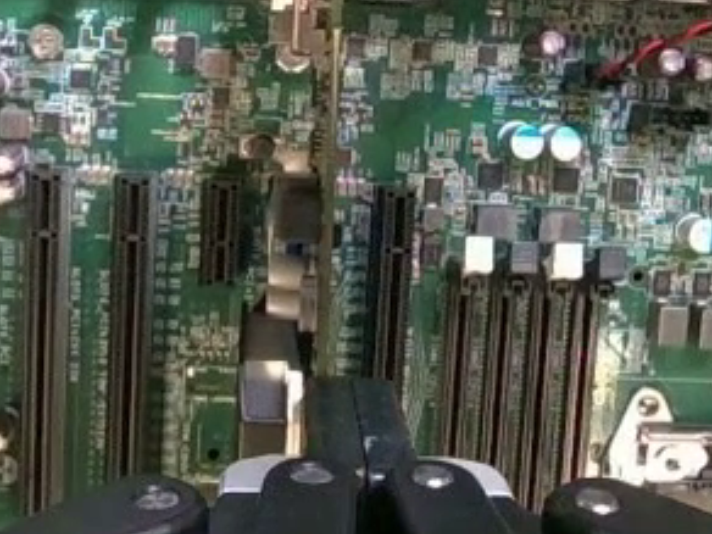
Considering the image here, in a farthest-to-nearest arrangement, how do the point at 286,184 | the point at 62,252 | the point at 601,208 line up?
the point at 601,208 → the point at 62,252 → the point at 286,184

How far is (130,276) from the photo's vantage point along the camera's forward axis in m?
0.22

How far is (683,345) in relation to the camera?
246mm

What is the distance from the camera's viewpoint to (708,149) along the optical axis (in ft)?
0.79

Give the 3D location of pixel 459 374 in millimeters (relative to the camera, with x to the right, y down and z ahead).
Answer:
(25, 26, 242)

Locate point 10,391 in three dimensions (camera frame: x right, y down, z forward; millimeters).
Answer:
(-84, 30, 231)

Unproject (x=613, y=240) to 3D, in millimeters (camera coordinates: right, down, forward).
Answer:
(63, -7, 243)

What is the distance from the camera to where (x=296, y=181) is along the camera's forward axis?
185 millimetres

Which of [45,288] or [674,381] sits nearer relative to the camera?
[45,288]

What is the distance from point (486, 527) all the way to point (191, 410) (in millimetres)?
141

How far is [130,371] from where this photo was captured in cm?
22.9

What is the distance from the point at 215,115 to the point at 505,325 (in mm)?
86

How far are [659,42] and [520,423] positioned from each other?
9.8 cm

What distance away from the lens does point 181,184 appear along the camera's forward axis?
0.23 m

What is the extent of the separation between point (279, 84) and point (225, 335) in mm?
62

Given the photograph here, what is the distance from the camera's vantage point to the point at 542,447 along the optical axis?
0.25 metres

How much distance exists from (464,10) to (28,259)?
11.9cm

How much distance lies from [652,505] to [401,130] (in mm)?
134

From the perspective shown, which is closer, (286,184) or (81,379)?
(286,184)

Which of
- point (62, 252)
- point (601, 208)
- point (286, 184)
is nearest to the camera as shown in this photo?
point (286, 184)

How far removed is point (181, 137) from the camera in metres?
0.23

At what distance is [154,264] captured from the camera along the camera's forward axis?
231mm
